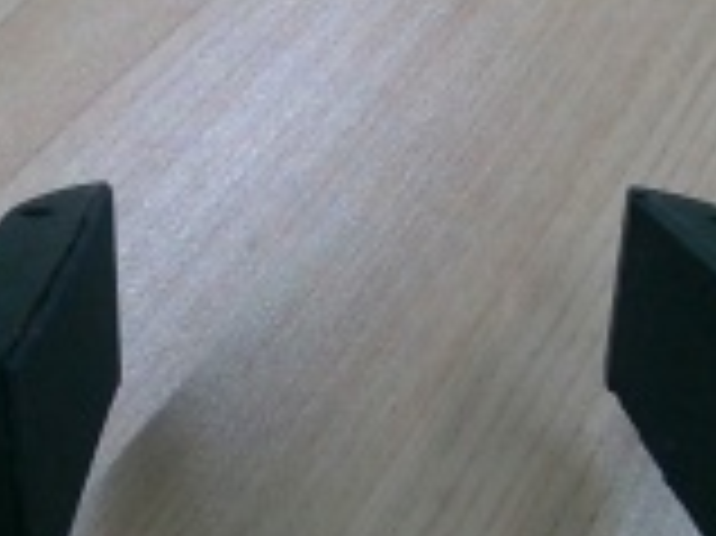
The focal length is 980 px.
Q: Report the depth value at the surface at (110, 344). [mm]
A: 100 mm.
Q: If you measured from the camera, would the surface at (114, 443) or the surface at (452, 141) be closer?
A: The surface at (114, 443).
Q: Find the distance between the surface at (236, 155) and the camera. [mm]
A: 133 mm.
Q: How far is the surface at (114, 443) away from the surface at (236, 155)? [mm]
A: 42 mm.
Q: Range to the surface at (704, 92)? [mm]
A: 143 mm.
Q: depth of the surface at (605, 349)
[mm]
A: 124 mm.
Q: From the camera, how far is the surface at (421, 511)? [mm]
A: 113 mm.
